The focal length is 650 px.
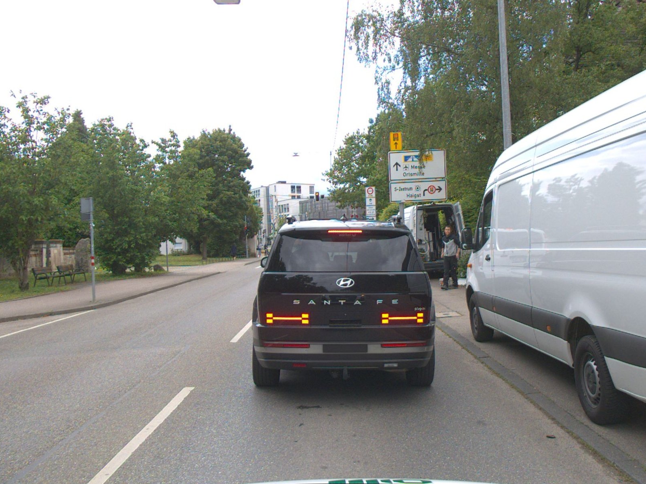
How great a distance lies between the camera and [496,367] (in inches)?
305

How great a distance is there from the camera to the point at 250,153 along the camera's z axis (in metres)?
60.2

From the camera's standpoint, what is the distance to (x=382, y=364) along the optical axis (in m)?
5.94

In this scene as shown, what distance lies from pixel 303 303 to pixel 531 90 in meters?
14.1

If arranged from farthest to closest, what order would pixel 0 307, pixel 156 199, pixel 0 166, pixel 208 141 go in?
pixel 208 141 → pixel 156 199 → pixel 0 166 → pixel 0 307

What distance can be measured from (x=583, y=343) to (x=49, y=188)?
68.9ft

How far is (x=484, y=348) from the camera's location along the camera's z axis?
890 centimetres

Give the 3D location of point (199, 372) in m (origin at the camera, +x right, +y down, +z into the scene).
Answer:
(-1.43, 1.45, 7.65)

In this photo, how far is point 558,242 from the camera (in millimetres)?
6018

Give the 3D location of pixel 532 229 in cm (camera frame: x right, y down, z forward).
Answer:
(221, -13, 679)

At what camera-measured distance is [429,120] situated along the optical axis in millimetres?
22174

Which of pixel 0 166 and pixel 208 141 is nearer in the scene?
pixel 0 166

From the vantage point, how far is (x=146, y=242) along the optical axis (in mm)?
33510

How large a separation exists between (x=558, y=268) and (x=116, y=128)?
1120 inches

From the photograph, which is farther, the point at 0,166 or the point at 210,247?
the point at 210,247

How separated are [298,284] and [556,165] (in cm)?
269

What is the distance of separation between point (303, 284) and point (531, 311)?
2699 mm

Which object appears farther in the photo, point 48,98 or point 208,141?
point 208,141

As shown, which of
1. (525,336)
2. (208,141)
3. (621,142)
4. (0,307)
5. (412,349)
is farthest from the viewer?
(208,141)

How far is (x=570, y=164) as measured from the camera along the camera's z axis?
5831mm

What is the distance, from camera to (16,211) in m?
21.9

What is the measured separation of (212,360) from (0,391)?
2.42m

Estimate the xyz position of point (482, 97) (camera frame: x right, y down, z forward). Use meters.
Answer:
(5.30, -4.60, 21.48)
